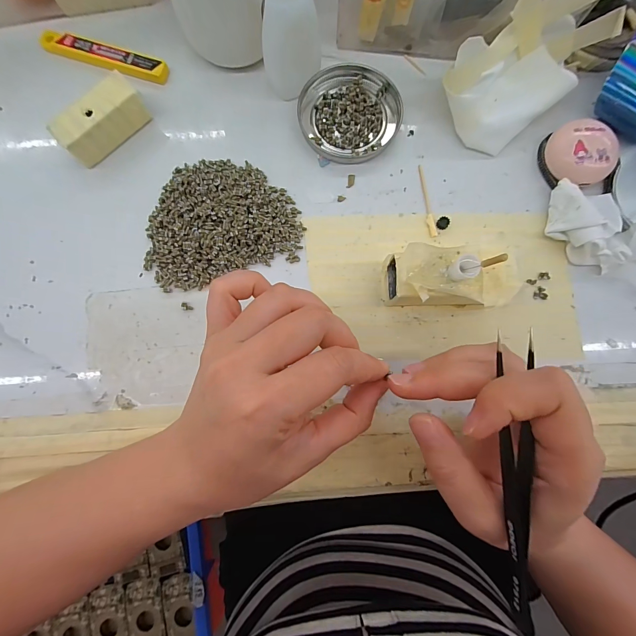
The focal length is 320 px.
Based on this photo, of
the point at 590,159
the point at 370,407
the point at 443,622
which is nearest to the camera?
the point at 370,407

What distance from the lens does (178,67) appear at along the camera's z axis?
10.28 inches

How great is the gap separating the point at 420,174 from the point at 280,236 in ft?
0.397

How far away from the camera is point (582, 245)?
22.5cm

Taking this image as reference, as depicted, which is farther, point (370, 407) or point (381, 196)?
point (381, 196)

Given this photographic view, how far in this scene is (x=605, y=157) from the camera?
0.226 m

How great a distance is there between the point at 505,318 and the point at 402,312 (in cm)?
7.5

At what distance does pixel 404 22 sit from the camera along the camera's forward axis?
0.239 m

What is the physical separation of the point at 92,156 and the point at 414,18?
0.856 feet

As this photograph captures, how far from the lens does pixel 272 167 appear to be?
9.77 inches

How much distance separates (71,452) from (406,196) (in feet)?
0.983

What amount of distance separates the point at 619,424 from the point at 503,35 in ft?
0.920

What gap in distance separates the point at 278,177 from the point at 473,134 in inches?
6.02

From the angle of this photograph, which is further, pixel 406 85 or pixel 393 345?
pixel 406 85

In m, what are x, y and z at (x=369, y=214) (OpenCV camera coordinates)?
(0.039, -0.079, 0.243)

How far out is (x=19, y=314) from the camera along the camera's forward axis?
0.230 meters

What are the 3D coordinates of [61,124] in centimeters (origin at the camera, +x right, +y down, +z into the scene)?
(-17.9, -13.5, 22.2)

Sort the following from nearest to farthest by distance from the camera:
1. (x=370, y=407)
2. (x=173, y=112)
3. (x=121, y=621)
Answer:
(x=370, y=407)
(x=173, y=112)
(x=121, y=621)

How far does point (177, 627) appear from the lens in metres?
0.445

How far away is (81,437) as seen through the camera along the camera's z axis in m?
0.216

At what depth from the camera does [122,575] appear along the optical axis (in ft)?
1.479

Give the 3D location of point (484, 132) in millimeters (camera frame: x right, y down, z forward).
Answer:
(127, -142, 242)
